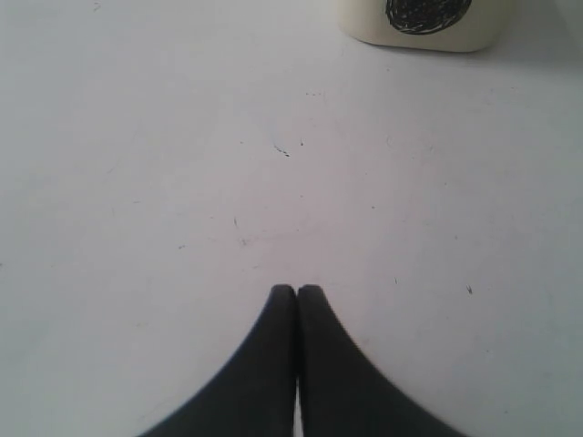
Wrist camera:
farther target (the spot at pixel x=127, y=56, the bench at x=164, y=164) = the spot at pixel x=127, y=56
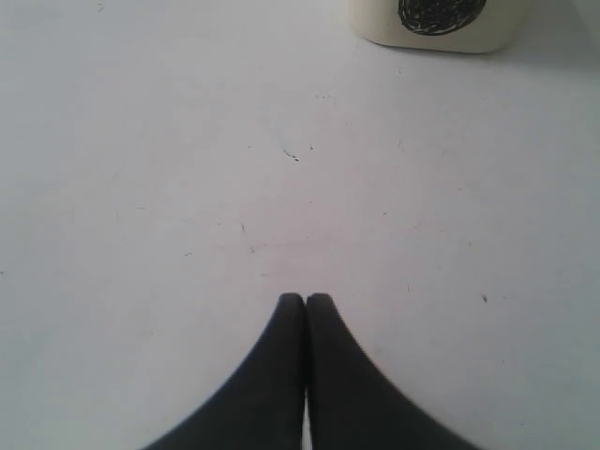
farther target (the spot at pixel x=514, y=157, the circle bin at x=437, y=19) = the circle bin at x=437, y=19
